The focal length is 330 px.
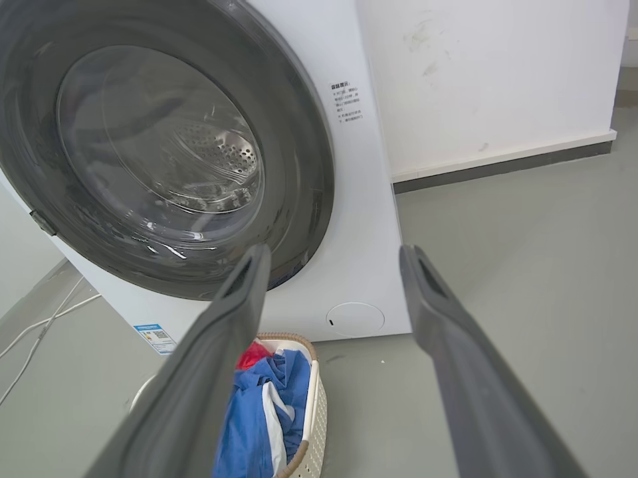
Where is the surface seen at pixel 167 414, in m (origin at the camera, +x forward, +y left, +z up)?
(0.061, 0.028, -0.033)

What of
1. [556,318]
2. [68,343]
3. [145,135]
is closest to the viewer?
[145,135]

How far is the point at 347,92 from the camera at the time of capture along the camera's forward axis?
38.4cm

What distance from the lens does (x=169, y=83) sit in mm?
423

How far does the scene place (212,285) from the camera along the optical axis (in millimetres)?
551

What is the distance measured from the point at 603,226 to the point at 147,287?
1.016 meters

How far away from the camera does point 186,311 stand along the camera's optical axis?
68.1 centimetres

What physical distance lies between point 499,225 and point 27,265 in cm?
160.0

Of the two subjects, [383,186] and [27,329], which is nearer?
[383,186]

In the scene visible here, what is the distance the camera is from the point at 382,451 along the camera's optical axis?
1.766 ft

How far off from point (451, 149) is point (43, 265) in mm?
1541

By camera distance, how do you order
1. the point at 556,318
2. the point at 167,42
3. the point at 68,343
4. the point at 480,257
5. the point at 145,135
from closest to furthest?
the point at 167,42 < the point at 145,135 < the point at 556,318 < the point at 480,257 < the point at 68,343

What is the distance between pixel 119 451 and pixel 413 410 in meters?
0.616

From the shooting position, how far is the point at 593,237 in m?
0.742

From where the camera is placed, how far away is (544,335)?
0.603 m

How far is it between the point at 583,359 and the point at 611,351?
0.052 m

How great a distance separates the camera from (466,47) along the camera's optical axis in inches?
33.27

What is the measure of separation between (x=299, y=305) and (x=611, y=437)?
1.748ft

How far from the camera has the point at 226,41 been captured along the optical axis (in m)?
0.332

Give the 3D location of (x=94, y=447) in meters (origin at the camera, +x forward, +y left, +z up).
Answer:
(0.672, 0.465, -0.433)

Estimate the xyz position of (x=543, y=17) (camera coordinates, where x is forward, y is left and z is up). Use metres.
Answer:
(0.783, -0.565, 0.561)

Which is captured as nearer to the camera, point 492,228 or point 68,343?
point 492,228

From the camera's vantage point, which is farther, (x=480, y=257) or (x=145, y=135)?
(x=480, y=257)
